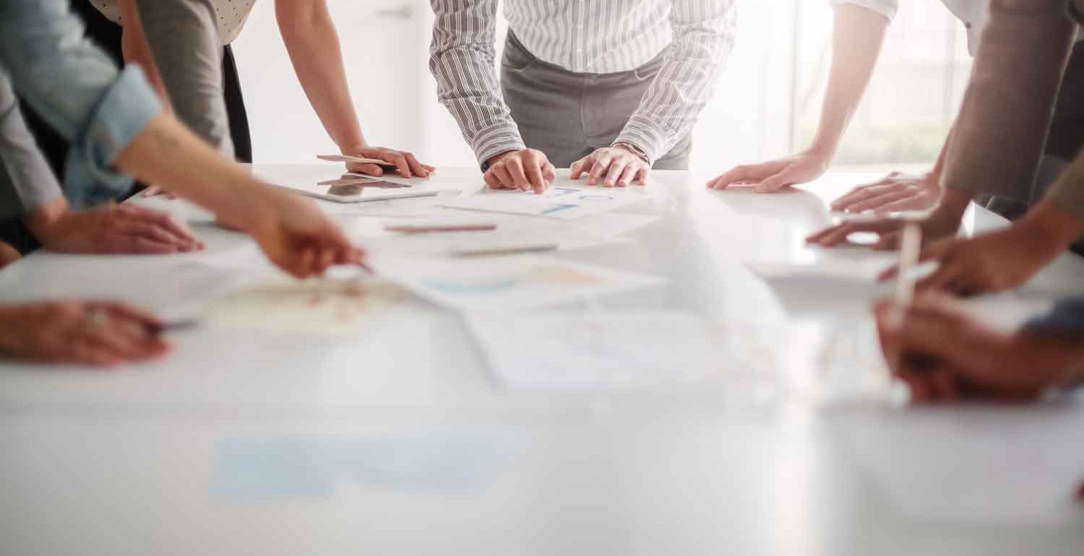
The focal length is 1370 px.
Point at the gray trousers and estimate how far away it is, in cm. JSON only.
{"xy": [577, 106], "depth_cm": 256.0}
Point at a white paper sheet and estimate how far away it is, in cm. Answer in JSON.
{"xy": [624, 350], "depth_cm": 115.6}
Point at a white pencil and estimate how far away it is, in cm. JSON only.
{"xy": [908, 263], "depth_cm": 135.3}
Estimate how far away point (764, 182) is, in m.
2.027
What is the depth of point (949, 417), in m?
1.044
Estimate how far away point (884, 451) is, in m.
1.007
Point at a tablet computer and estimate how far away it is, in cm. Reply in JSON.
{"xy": [340, 183], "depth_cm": 202.6}
